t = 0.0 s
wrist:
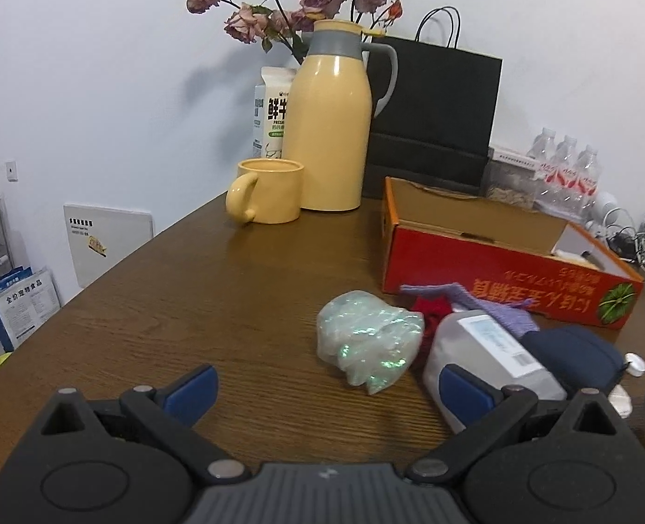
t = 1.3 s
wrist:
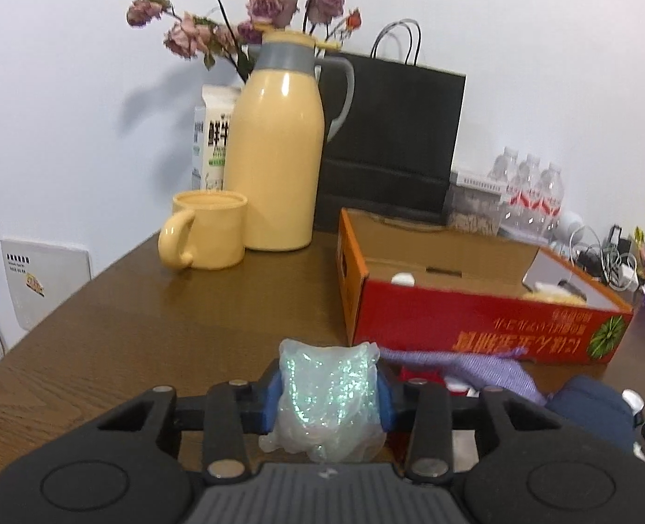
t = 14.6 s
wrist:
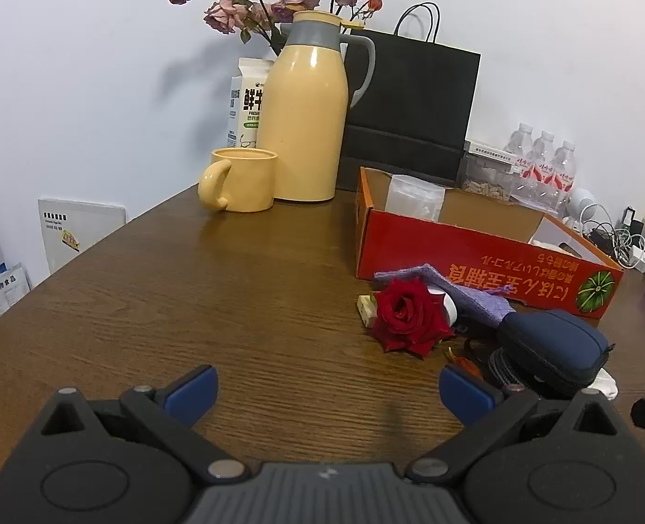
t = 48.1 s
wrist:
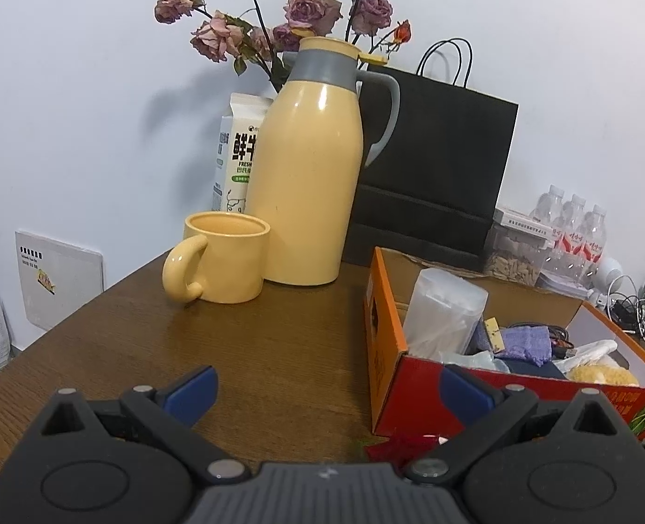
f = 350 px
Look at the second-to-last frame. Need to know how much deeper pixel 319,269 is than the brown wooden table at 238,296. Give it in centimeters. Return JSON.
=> {"value_cm": 6.4}
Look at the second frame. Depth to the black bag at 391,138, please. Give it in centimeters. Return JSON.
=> {"value_cm": 56.7}
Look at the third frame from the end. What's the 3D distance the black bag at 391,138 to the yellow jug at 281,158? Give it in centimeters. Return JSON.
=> {"value_cm": 22.9}
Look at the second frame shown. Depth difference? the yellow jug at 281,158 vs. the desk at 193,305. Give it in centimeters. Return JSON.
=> {"value_cm": 11.7}
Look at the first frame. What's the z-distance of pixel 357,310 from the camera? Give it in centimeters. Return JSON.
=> {"value_cm": 21.4}
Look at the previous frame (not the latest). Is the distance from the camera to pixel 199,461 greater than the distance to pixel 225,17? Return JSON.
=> {"value": false}
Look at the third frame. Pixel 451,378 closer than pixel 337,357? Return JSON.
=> {"value": true}
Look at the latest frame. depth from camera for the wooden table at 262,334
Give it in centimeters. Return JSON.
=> {"value_cm": 31.6}
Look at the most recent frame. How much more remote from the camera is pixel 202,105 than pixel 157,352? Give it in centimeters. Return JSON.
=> {"value_cm": 37.1}
